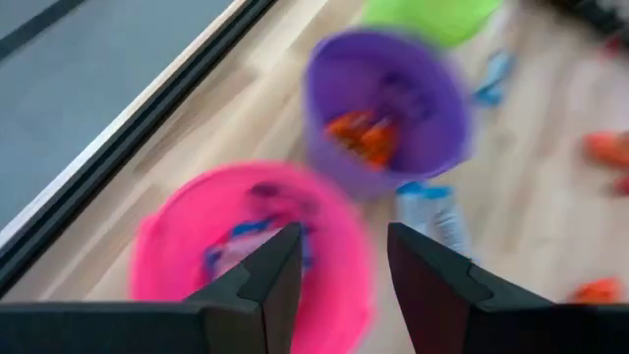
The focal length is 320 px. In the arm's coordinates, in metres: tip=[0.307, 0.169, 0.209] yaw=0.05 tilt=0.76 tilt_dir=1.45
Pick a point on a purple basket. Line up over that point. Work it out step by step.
Purple basket: pixel (366, 59)
Where the gripper would land: (293, 285)
Gap right in the image ≈ 0.057 m
Gap up in the image ≈ 0.202 m
Image right, in the arm's axes = (cos(yaw), sin(yaw)) = (cos(0.05), sin(0.05)) = (0.999, 0.050)
Image up, in the arm's axes = (-sin(yaw), cos(yaw)) = (-0.050, 0.999)
Move = gap right × image right + gap up × image up = 0.057 × (0.999, 0.050) + 0.202 × (-0.050, 0.999) = (0.047, 0.205) m
New position = tip + move = (0.307, 0.169) + (0.047, 0.205) = (0.354, 0.374) m
Length of the move = √(0.047² + 0.205²) = 0.210 m
Already lined up (within 0.02 m)? 0.210 ≥ 0.02, so no
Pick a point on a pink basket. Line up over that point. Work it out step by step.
Pink basket: pixel (201, 211)
Where the gripper would land: (293, 285)
Gap right in the image ≈ -0.076 m
Gap up in the image ≈ 0.043 m
Image right, in the arm's axes = (cos(yaw), sin(yaw)) = (cos(0.05), sin(0.05)) = (0.999, 0.050)
Image up, in the arm's axes = (-sin(yaw), cos(yaw)) = (-0.050, 0.999)
Move = gap right × image right + gap up × image up = -0.076 × (0.999, 0.050) + 0.043 × (-0.050, 0.999) = (-0.078, 0.039) m
New position = tip + move = (0.307, 0.169) + (-0.078, 0.039) = (0.229, 0.208) m
Length of the move = √((-0.078)² + 0.039²) = 0.087 m
Already lined up (within 0.02 m)? 0.087 ≥ 0.02, so no
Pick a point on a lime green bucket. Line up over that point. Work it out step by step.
Lime green bucket: pixel (446, 21)
Where the gripper would land: (293, 285)
Gap right in the image ≈ 0.131 m
Gap up in the image ≈ 0.236 m
Image right, in the arm's axes = (cos(yaw), sin(yaw)) = (cos(0.05), sin(0.05)) = (0.999, 0.050)
Image up, in the arm's axes = (-sin(yaw), cos(yaw)) = (-0.050, 0.999)
Move = gap right × image right + gap up × image up = 0.131 × (0.999, 0.050) + 0.236 × (-0.050, 0.999) = (0.119, 0.242) m
New position = tip + move = (0.307, 0.169) + (0.119, 0.242) = (0.426, 0.411) m
Length of the move = √(0.119² + 0.242²) = 0.270 m
Already lined up (within 0.02 m)? 0.270 ≥ 0.02, so no
